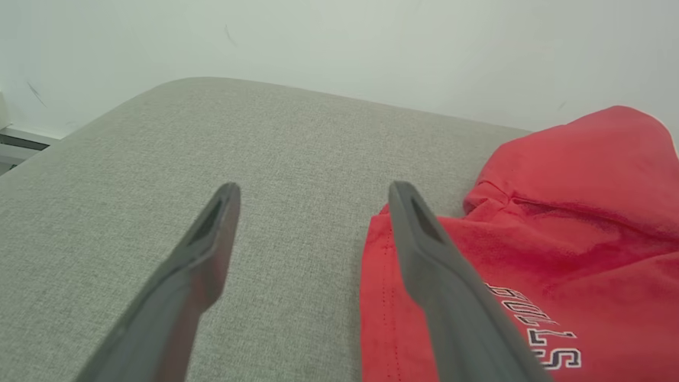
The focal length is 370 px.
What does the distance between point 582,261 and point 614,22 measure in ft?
1.666

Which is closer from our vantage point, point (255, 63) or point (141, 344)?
point (141, 344)

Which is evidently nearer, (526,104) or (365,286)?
(365,286)

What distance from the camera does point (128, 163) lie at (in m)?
0.310

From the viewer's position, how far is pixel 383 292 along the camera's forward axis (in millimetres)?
210

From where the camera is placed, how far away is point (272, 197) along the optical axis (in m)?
0.289

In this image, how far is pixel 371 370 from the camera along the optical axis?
19.1 centimetres

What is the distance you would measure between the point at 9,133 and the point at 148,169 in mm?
777

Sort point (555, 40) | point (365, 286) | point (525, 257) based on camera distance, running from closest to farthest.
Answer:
point (365, 286), point (525, 257), point (555, 40)

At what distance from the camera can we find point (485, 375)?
0.210 ft

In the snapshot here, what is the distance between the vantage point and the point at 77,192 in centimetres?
27.3

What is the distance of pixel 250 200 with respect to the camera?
28.3cm

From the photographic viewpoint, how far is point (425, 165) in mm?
354

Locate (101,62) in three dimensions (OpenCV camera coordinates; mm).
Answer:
(-475, -259, 692)

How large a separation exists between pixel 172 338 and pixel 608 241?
10.63 inches

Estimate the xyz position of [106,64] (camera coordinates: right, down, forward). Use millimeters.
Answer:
(-466, -254, 692)

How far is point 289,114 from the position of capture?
1.370ft

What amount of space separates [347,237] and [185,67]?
1.885 ft

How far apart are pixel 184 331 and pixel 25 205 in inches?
11.08

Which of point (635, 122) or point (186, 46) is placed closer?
point (635, 122)

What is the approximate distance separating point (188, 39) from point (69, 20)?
0.249 m

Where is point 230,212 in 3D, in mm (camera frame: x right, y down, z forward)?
(-29, 6, 97)

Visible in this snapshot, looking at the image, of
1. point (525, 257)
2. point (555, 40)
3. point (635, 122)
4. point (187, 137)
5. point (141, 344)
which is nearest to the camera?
point (141, 344)
